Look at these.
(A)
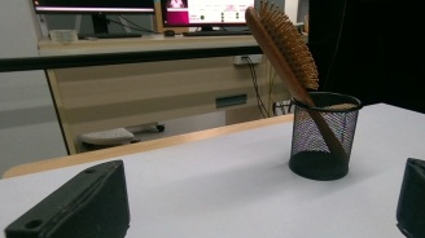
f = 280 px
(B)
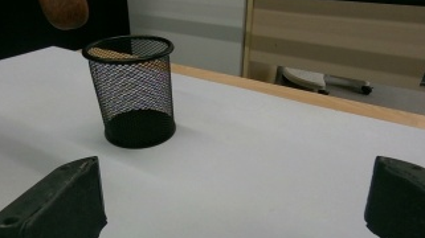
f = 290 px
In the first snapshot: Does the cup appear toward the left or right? right
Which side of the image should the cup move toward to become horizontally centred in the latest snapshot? right
